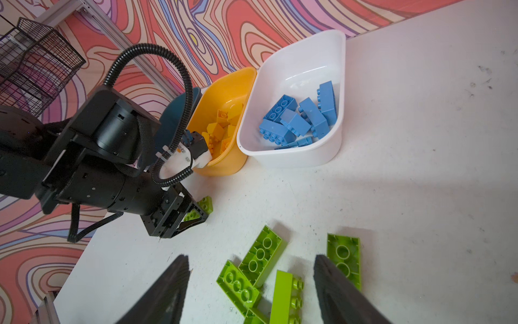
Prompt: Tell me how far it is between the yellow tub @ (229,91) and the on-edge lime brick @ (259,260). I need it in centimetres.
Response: 38.7

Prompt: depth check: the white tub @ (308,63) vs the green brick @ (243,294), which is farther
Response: white tub

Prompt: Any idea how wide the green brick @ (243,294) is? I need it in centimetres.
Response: 3.3

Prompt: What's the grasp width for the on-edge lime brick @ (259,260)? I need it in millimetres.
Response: 37

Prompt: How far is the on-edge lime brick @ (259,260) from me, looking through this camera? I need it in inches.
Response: 9.4

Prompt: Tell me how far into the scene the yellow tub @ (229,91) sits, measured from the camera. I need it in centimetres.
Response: 48.1

